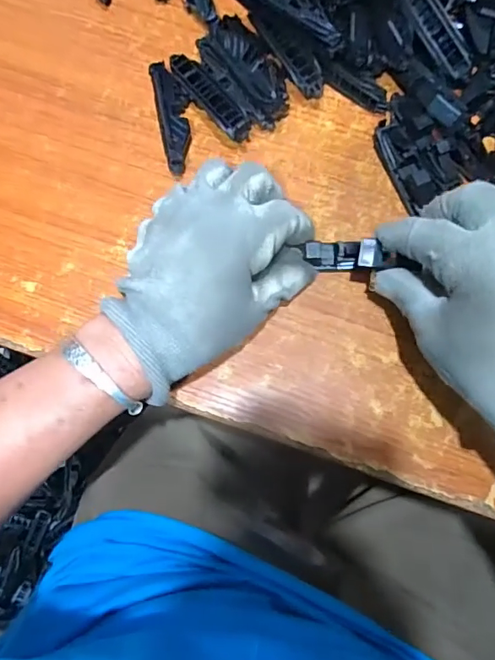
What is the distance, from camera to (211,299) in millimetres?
266

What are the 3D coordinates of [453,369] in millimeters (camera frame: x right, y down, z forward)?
(108, 22, 261)

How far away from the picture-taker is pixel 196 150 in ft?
1.172

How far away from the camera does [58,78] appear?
37.4 centimetres

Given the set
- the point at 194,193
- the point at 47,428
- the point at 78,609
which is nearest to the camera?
the point at 47,428

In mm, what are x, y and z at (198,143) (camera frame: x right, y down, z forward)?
(-35, -131, 359)

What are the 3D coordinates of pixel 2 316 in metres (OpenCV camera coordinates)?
(-0.163, -0.008, 0.327)

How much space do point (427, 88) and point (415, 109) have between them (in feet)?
0.046

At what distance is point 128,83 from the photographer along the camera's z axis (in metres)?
0.371

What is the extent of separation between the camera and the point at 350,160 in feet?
1.158

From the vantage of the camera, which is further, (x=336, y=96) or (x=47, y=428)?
(x=336, y=96)

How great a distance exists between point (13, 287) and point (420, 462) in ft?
0.947

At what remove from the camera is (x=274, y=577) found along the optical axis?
375 millimetres

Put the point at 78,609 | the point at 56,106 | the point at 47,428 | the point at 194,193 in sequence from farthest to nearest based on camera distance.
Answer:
the point at 56,106 → the point at 78,609 → the point at 194,193 → the point at 47,428

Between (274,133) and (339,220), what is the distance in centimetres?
7.9

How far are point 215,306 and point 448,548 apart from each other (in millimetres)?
306

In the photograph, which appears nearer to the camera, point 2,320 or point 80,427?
point 80,427

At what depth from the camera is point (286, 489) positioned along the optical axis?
17.27 inches

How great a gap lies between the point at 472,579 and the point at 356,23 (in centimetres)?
42.9

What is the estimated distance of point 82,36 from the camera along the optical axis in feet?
1.244

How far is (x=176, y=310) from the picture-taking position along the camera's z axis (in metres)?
0.264

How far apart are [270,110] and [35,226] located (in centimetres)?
17.7

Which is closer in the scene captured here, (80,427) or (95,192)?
(80,427)
